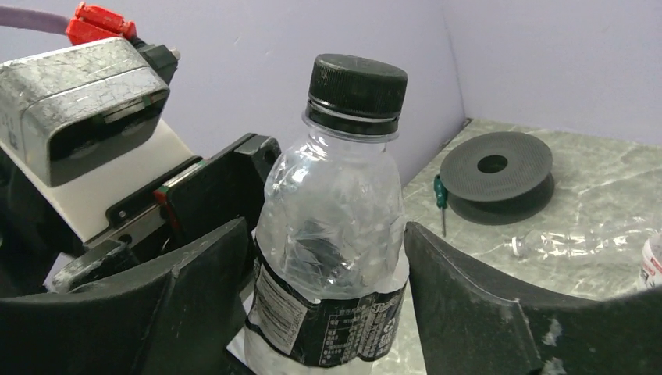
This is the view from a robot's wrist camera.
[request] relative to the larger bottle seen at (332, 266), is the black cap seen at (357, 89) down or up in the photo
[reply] up
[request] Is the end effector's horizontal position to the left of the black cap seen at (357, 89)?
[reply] Yes.
